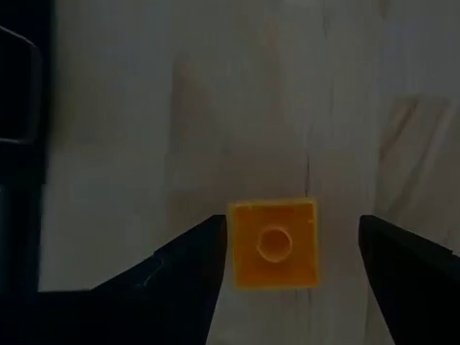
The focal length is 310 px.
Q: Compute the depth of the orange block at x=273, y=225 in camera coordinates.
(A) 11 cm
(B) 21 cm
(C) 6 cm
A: A
